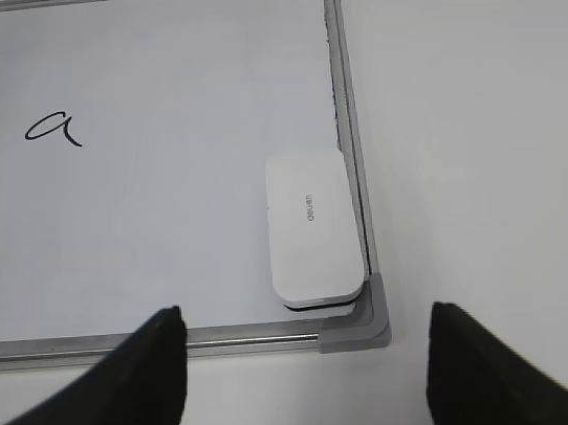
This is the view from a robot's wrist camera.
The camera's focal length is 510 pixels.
Query: How broad is the eraser seen at 309,226 in metres? Round it.
Result: 0.06
Query: How far does the eraser seen at 309,226 lie from the point of view of this shot in metres? Round it.
Result: 0.35
